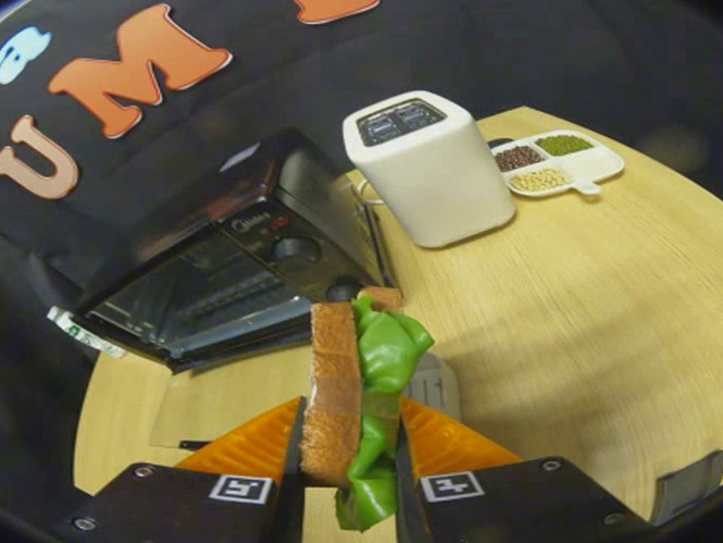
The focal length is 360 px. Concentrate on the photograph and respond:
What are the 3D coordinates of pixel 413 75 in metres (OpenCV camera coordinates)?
(0.112, -0.465, 0.629)

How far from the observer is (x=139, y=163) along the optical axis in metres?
0.72

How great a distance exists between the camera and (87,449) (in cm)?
44.4

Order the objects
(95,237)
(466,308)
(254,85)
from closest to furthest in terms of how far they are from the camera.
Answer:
(466,308)
(254,85)
(95,237)

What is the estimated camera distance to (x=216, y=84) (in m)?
0.61

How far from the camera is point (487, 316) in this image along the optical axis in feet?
0.94

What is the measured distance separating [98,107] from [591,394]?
1014mm

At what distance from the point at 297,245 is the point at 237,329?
204 mm

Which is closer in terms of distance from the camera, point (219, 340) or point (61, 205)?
point (219, 340)

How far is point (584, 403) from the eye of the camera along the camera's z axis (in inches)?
7.63

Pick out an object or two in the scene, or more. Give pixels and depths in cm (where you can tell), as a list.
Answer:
- wooden desk [621, 308]: 22.1 cm
- sandwich [354, 395]: 10.9 cm
- white divided tray [561, 162]

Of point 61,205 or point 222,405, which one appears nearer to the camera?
point 222,405

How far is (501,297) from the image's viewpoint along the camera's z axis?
0.29 m

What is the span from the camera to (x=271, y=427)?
0.11 meters

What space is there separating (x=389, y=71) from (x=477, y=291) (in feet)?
1.92

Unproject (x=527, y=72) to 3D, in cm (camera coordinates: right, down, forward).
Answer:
(37.1, -50.3, 60.3)

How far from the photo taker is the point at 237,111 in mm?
664

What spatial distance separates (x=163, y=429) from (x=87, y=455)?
0.978ft
